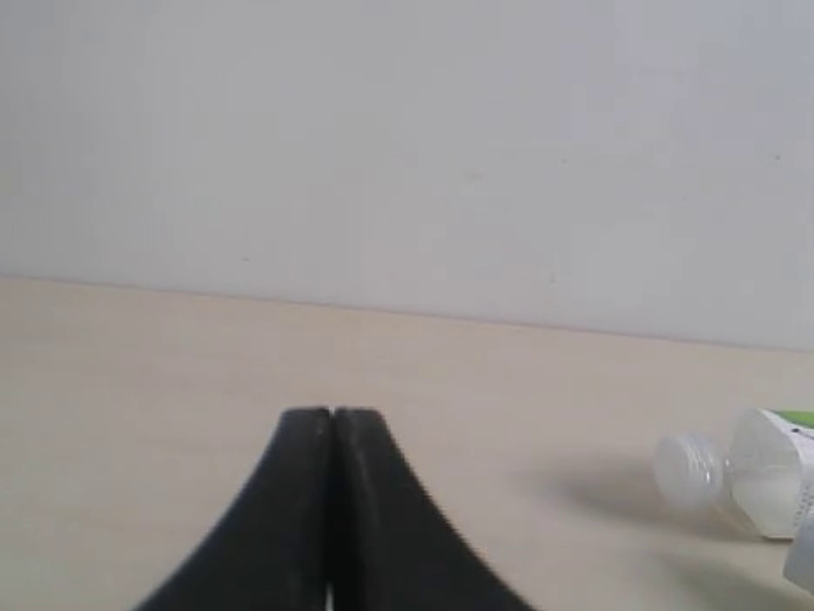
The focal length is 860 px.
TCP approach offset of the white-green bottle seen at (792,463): 302 millimeters
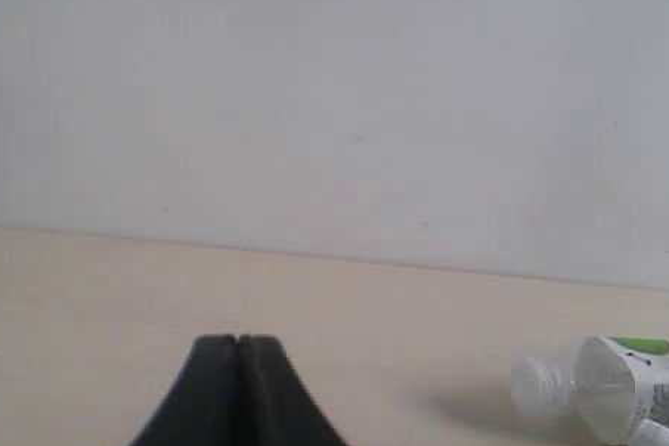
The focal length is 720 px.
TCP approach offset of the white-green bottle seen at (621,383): 305 millimeters
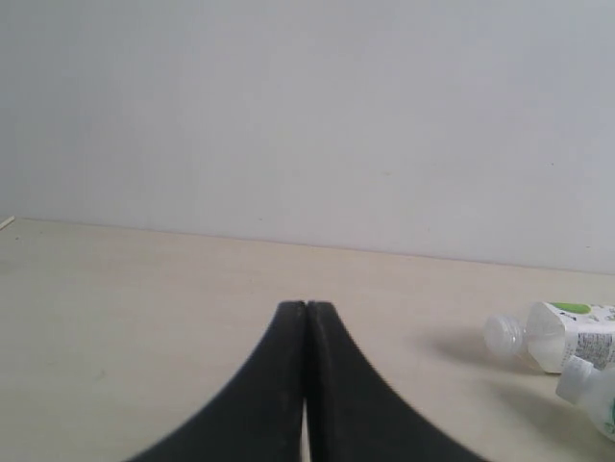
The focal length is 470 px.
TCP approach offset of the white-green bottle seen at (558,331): 303 millimeters
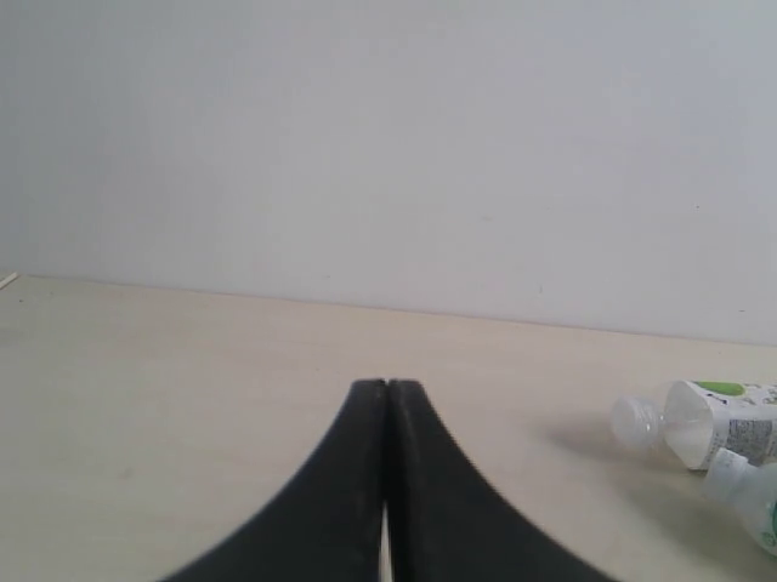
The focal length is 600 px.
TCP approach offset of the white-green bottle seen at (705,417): 302 millimeters
